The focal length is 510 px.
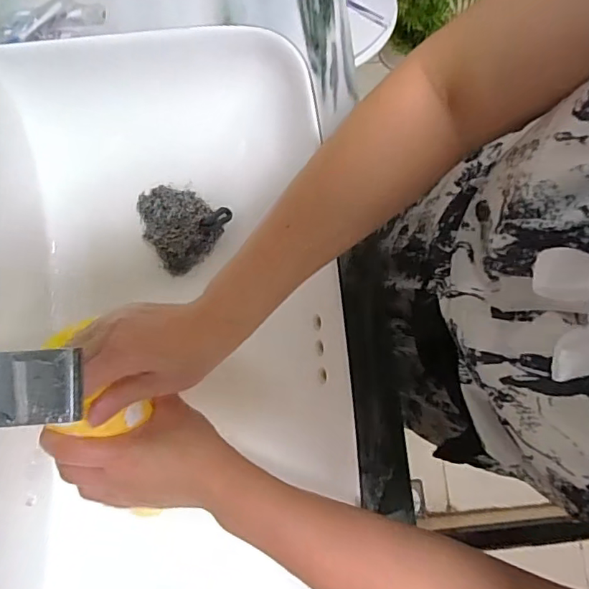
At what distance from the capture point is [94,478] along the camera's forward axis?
1.219 feet

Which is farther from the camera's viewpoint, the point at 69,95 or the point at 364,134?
the point at 69,95

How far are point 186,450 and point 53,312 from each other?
0.723 feet

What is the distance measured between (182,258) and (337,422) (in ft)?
0.725

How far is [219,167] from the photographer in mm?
531

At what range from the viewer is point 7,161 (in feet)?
1.542

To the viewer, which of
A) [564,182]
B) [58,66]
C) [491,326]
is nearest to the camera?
[564,182]

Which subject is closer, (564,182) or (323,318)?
(564,182)

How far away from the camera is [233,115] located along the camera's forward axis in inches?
19.98

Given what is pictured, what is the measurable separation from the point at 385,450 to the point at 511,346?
263 millimetres

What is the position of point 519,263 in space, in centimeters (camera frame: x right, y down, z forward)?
(11.3, -1.7, 27.3)

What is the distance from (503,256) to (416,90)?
10.8 centimetres

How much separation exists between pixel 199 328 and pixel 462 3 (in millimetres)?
1362

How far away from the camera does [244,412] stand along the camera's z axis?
1.733 feet

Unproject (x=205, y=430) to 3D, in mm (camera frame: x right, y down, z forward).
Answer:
(-66, 98, 378)

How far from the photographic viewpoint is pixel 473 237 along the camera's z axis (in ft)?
1.090

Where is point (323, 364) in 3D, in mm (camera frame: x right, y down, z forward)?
(25, 61, 470)

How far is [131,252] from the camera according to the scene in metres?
0.526

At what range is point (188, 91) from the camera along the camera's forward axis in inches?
19.29

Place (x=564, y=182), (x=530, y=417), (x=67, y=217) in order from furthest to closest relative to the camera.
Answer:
(x=67, y=217) → (x=530, y=417) → (x=564, y=182)

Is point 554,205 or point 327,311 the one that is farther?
point 327,311

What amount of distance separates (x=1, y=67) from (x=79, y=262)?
19.7 centimetres

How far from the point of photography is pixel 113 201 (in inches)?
20.40
